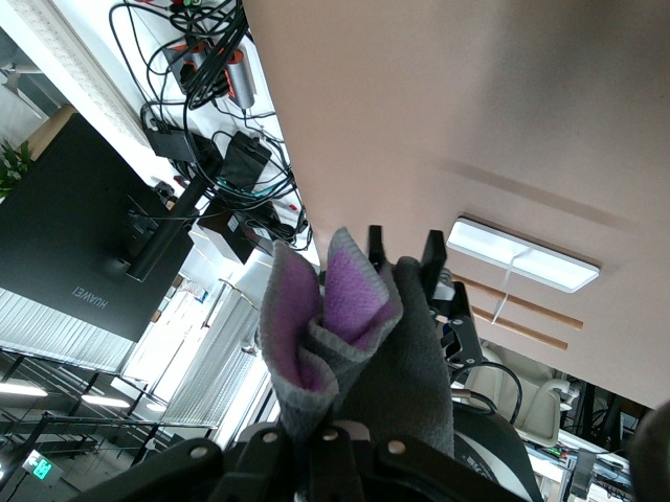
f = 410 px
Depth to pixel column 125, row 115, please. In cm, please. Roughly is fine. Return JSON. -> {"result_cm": 96}
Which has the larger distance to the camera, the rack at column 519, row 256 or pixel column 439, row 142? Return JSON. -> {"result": "rack at column 519, row 256"}
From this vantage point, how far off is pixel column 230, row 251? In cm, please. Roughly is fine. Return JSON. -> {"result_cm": 121}
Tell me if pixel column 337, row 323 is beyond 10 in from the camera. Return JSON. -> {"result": false}
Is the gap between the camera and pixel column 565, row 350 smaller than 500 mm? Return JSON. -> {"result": false}
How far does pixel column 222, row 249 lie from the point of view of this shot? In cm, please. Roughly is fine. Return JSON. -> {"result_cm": 123}
